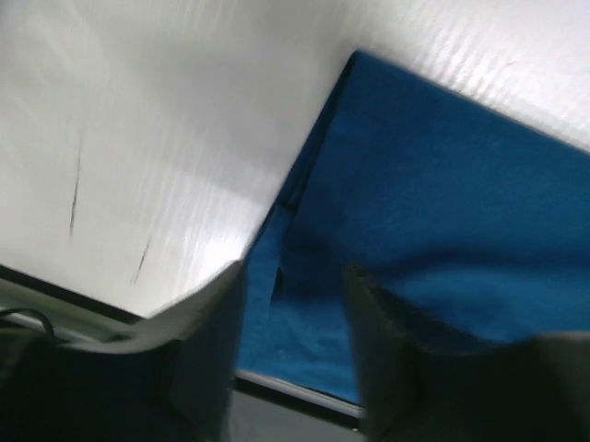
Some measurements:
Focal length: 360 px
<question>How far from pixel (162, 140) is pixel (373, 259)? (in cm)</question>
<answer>11.3 centimetres.</answer>
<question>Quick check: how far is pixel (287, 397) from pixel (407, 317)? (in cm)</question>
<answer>20.1 centimetres.</answer>
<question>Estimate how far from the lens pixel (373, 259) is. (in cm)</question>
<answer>18.0 centimetres.</answer>
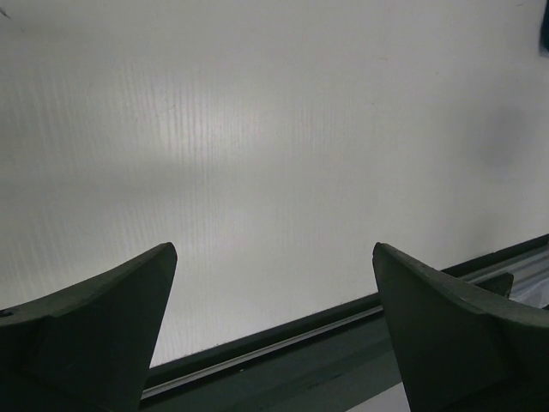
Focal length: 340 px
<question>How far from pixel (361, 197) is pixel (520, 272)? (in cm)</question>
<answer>43.6 centimetres.</answer>
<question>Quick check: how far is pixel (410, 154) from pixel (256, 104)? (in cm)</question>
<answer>20.0 centimetres.</answer>
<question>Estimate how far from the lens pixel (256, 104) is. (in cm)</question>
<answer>27.6 centimetres.</answer>
